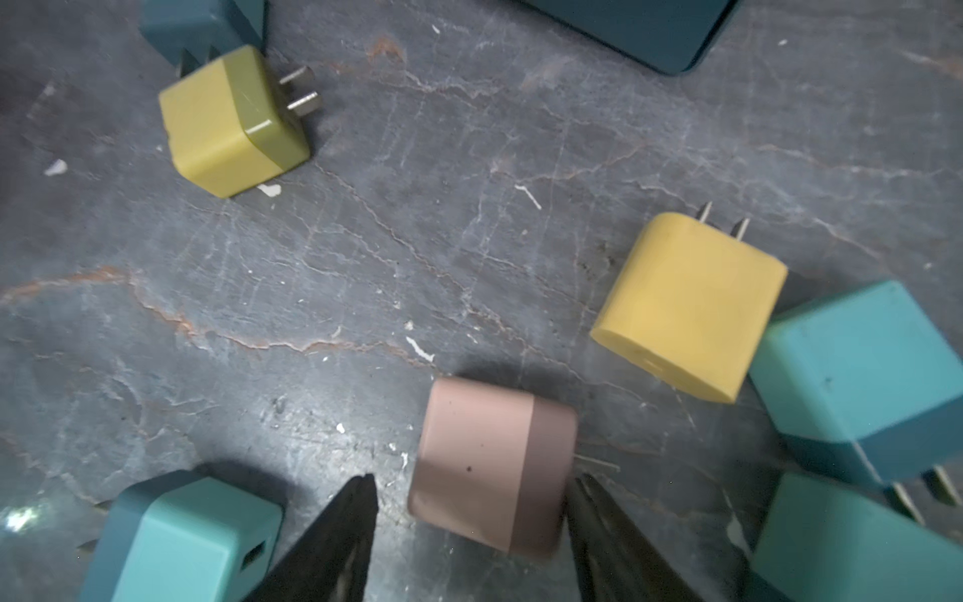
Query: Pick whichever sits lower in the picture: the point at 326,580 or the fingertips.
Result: The point at 326,580.
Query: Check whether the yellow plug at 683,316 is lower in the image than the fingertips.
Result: No.
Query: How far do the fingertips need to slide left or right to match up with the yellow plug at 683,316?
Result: Right: 6 cm.
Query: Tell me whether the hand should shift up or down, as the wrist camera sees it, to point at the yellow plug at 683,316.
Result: Up.
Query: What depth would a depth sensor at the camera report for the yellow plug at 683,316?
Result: ~10 cm.
